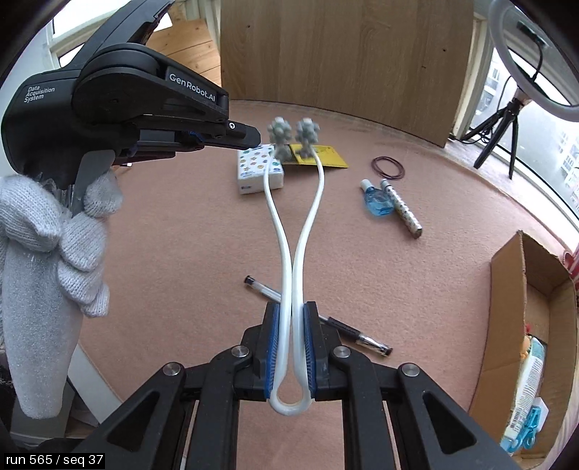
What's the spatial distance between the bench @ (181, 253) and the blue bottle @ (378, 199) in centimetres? 23.1 centimetres
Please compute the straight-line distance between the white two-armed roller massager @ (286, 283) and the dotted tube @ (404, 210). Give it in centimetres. 17.2 centimetres
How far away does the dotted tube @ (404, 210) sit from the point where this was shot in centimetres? 22.3 centimetres
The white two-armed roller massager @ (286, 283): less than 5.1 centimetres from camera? No
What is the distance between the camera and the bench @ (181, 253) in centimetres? 22.7 centimetres
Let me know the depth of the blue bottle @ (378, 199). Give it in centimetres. 23.9 centimetres
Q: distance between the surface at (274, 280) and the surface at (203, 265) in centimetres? 7.7 centimetres
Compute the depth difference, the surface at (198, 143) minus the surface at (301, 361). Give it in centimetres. 4.2 centimetres
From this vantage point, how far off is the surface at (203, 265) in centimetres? 21.8 centimetres
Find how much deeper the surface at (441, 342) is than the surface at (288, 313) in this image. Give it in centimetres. 5.0 centimetres
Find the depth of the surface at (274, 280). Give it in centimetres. 20.7 centimetres
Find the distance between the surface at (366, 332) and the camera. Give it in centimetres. 17.8 centimetres
